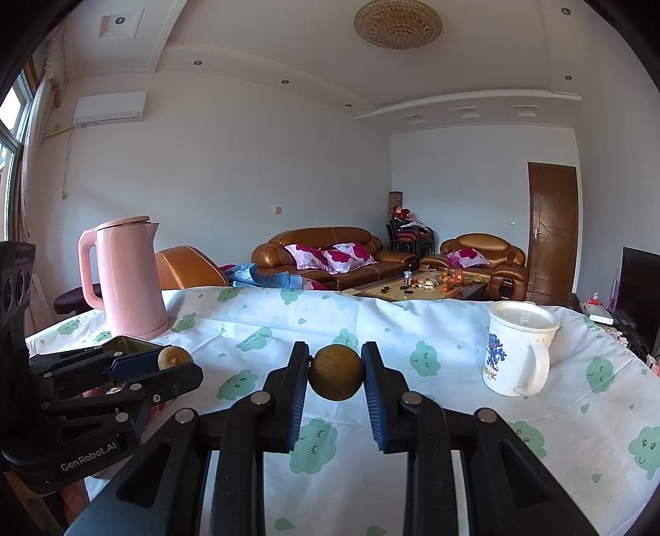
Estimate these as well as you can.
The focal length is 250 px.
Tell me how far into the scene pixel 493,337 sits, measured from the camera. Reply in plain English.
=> It's about 0.25 m away.
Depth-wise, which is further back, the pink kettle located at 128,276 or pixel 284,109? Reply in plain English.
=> It would be pixel 284,109.
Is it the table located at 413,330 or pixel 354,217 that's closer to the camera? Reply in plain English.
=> The table located at 413,330 is nearer.
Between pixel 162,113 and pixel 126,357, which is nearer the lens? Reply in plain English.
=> It looks like pixel 126,357 is nearer.
